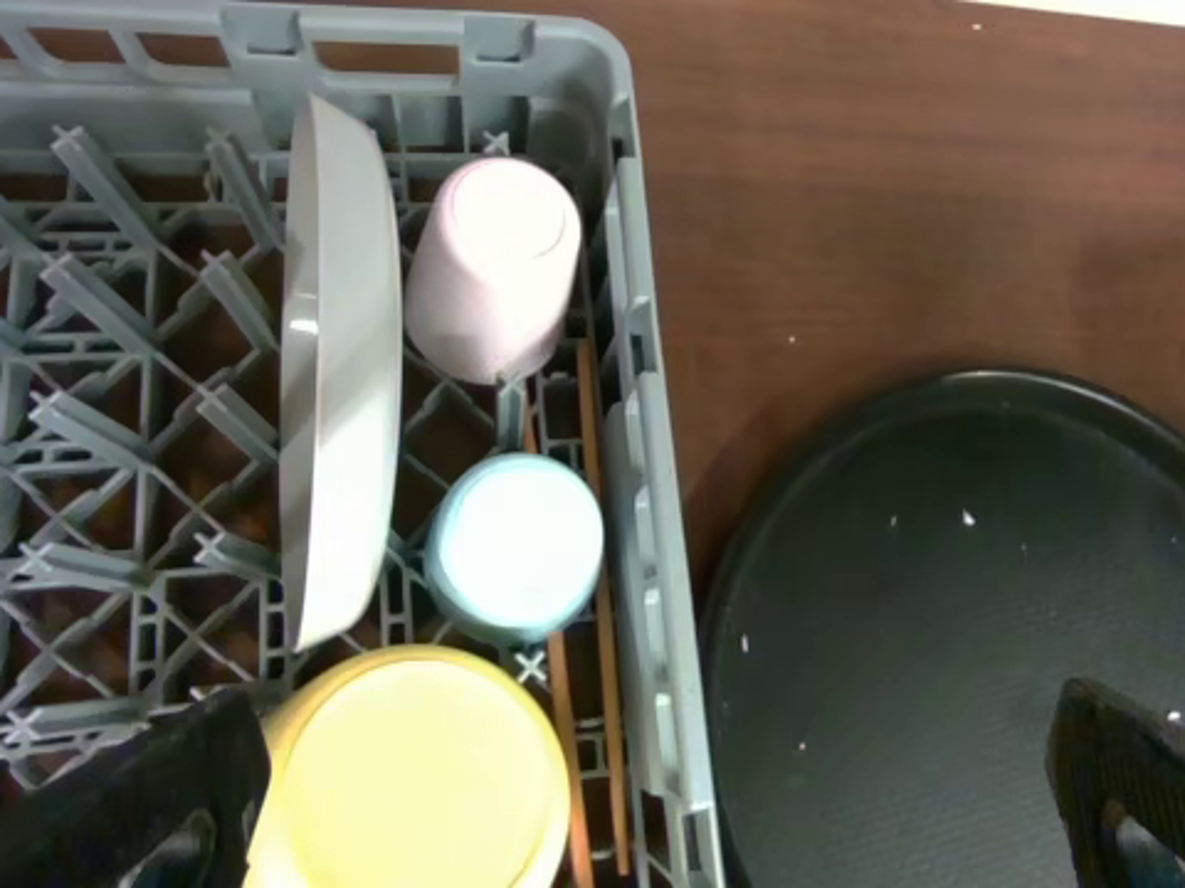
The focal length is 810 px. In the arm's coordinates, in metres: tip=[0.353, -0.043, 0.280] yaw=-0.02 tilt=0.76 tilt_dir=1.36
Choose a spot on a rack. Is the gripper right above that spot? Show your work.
Rack: at (95, 371)
Going straight down, the gripper lands at: (545, 695)
Error right in the picture ≈ -0.208 m
Error up in the picture ≈ 0.135 m
Picture right, in the arm's axes = (cos(yaw), sin(yaw)) = (cos(-0.02), sin(-0.02)) = (1.000, -0.020)
Picture up, in the arm's axes = (-sin(yaw), cos(yaw)) = (0.020, 1.000)
Move = error right × picture right + error up × picture up = -0.208 × (1.000, -0.020) + 0.135 × (0.020, 1.000) = (-0.205, 0.139) m
New position = tip + move = (0.353, -0.043) + (-0.205, 0.139) = (0.148, 0.096) m
Length of the move = √((-0.205)² + 0.139²) = 0.248 m
Lined up (within 0.02 m)? 0.248 ≥ 0.02, so no
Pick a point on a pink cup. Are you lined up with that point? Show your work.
Pink cup: at (497, 260)
Going straight down, the gripper lands at: (545, 695)
Error right in the picture ≈ -0.031 m
Error up in the picture ≈ 0.158 m
Picture right, in the arm's axes = (cos(yaw), sin(yaw)) = (cos(-0.02), sin(-0.02)) = (1.000, -0.020)
Picture up, in the arm's axes = (-sin(yaw), cos(yaw)) = (0.020, 1.000)
Move = error right × picture right + error up × picture up = -0.031 × (1.000, -0.020) + 0.158 × (0.020, 1.000) = (-0.028, 0.159) m
New position = tip + move = (0.353, -0.043) + (-0.028, 0.159) = (0.325, 0.116) m
Length of the move = √((-0.028)² + 0.159²) = 0.161 m
Lined up (within 0.02 m)? 0.161 ≥ 0.02, so no
